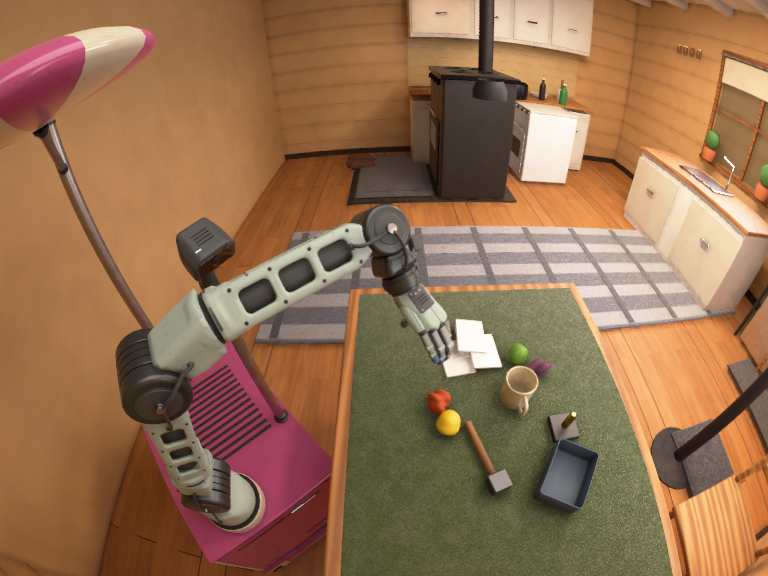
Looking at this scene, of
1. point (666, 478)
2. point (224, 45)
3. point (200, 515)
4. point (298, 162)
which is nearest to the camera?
point (200, 515)

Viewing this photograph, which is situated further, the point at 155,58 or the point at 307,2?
the point at 307,2

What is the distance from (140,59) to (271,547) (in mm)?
1398

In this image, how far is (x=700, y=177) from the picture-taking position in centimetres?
203.8

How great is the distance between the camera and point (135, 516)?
3.850ft

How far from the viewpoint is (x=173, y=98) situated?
1.901 metres

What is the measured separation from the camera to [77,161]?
114.4cm

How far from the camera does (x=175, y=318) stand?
39.6cm

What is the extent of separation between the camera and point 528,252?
2.653m

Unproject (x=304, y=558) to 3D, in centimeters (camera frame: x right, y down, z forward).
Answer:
(-34.8, 118.5, 113.6)

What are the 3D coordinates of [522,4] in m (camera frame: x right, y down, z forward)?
(1.658, -3.393, 2.841)

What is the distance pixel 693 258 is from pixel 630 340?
3.867 ft

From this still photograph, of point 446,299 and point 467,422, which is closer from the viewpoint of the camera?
point 467,422

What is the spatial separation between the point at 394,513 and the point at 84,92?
1053 mm

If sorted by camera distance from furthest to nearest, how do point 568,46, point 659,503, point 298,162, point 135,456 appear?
point 298,162 > point 568,46 > point 135,456 > point 659,503

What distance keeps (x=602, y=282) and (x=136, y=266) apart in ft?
10.897

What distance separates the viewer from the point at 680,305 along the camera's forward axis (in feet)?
6.800

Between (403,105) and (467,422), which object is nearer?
(467,422)

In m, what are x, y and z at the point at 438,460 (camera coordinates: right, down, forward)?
(0.135, 0.428, 0.764)

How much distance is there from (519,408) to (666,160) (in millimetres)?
3239

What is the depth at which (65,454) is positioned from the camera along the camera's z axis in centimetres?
97.2

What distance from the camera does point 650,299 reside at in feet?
7.067

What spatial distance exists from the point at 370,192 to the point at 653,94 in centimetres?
421.6
